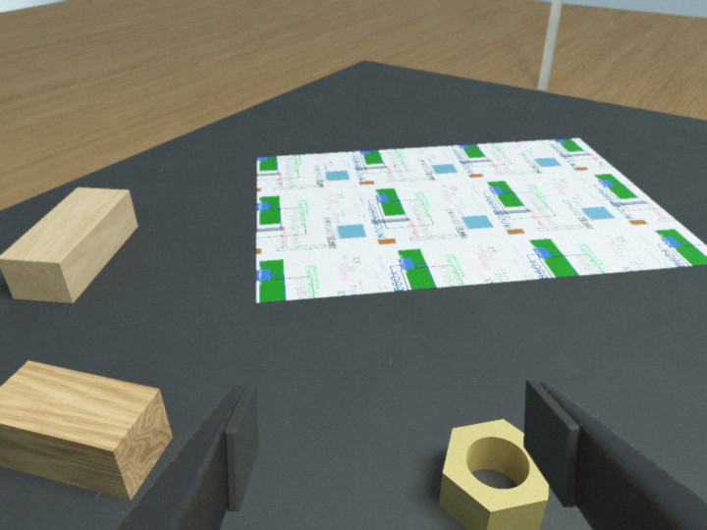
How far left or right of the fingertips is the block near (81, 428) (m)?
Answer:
0.112 m left
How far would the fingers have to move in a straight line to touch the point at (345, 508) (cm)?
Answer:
Around 12.5 cm
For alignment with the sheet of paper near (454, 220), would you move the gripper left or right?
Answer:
Right
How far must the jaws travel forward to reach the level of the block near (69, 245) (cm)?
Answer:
Around 22.3 cm
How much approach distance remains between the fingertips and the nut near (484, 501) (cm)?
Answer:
Around 7.6 cm
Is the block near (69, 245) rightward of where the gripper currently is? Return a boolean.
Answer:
False
